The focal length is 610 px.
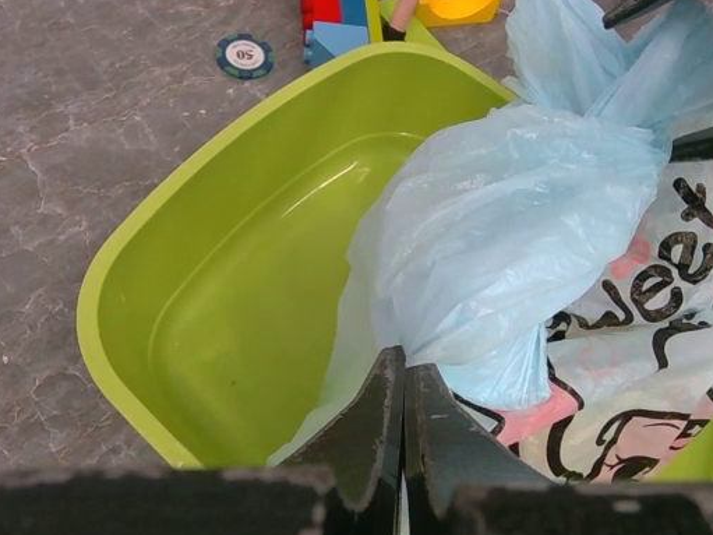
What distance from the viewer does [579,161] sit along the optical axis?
175 mm

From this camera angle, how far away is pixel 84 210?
37.2cm

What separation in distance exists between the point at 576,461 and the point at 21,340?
28.6 cm

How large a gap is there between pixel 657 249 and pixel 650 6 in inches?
3.62

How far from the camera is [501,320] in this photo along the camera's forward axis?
0.494ft

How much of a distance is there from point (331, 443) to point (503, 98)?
1.040 ft

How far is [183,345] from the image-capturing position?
34.1cm

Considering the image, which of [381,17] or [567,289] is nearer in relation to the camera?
[567,289]

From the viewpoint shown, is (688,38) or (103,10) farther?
(103,10)

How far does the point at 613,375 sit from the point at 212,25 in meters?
0.378

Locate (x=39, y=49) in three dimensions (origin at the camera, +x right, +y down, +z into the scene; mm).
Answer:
(-203, -140, 415)

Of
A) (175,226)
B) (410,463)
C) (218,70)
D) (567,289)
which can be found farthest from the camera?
(218,70)

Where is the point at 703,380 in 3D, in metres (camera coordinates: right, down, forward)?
(0.139, 0.045, 0.228)

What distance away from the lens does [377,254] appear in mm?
169

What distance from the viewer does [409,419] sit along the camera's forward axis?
0.099 m

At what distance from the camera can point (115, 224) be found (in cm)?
37.2

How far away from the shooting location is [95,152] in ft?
1.279

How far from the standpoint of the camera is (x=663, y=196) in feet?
0.781

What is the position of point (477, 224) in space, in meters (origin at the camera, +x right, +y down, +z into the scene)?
(0.033, -0.012, 0.161)

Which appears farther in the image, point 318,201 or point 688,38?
point 318,201

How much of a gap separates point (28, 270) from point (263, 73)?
0.200 metres

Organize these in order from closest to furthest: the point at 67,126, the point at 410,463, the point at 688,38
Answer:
the point at 410,463 < the point at 688,38 < the point at 67,126

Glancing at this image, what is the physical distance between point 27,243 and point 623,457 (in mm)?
331
